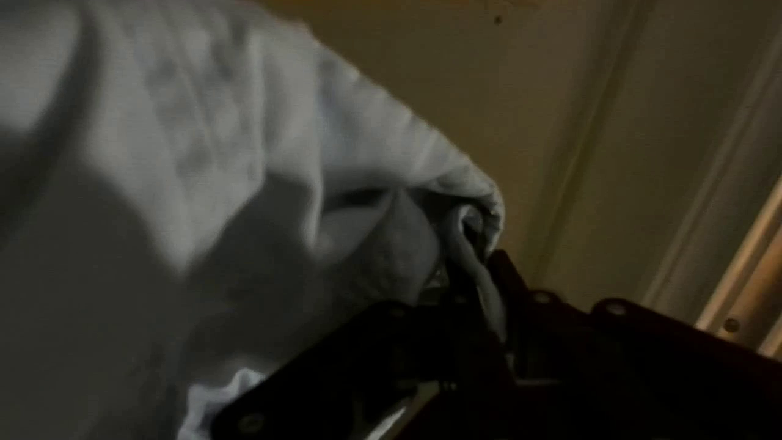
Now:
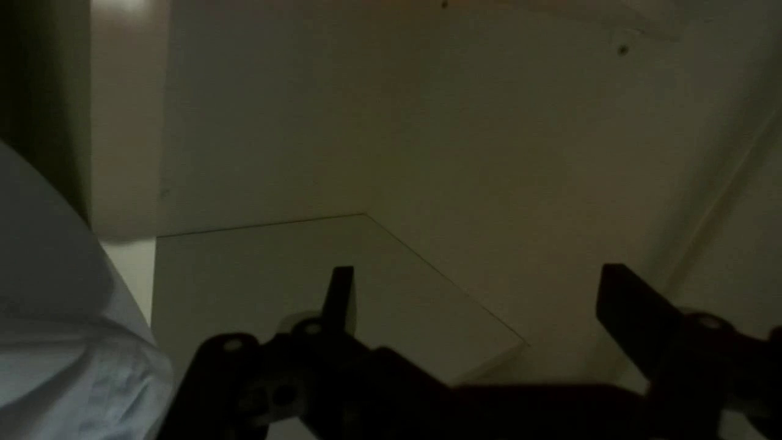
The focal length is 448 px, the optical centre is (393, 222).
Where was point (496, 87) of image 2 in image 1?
[399, 66]
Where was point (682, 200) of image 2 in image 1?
[563, 142]
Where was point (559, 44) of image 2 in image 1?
[446, 21]
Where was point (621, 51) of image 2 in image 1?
[496, 21]
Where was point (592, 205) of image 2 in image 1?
[494, 158]
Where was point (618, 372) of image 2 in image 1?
hidden
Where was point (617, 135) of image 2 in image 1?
[506, 95]
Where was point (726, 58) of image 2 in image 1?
[578, 20]
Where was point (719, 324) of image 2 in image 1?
on the gripper
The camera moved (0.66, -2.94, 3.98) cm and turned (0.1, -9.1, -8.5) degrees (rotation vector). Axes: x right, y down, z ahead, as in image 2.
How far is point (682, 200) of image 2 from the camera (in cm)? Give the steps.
Same point in image 1: (563, 142)
Lens distortion: small
Corrected for the turn = (563, 142) rotated by (-0.1, 9.1, 8.5) degrees = (661, 170)
Disparity in y = 170 - 200 = -30 px
Pixels from centre = 170 - 222 = -52 px
Depth = (focal length * move down - pixels from centre * move ahead) / disparity = (448 * (-2.94) - (-52) * 3.98) / (-30) = (-1317.12 - (-206.96)) / (-30) = -1110.16 / (-30) = 37.0 cm
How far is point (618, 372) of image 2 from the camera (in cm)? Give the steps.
Same point in image 1: hidden, so can't triangulate
Depth by eye ~ 42.9 cm
